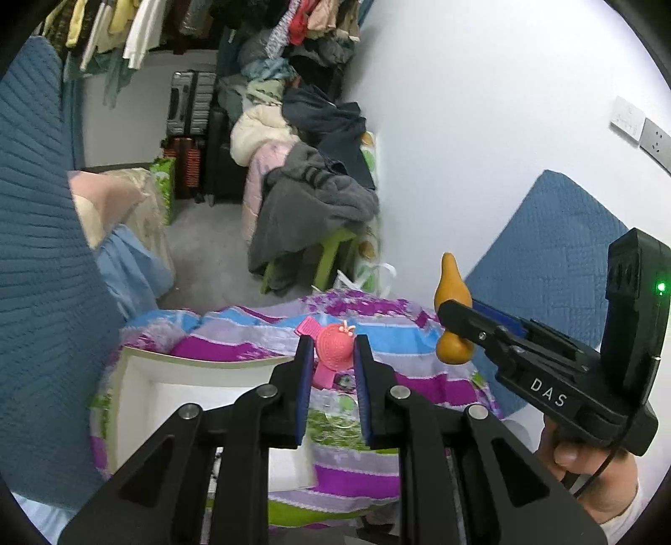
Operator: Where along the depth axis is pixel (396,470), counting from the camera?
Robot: around 0.330m
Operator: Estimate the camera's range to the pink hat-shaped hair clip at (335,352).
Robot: around 0.118m
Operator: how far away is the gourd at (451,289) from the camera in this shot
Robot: around 0.172m
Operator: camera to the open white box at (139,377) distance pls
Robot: around 0.285m
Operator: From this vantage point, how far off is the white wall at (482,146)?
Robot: around 0.543m
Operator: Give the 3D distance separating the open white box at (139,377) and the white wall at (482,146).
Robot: around 0.892m
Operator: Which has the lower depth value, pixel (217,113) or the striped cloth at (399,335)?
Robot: the striped cloth at (399,335)
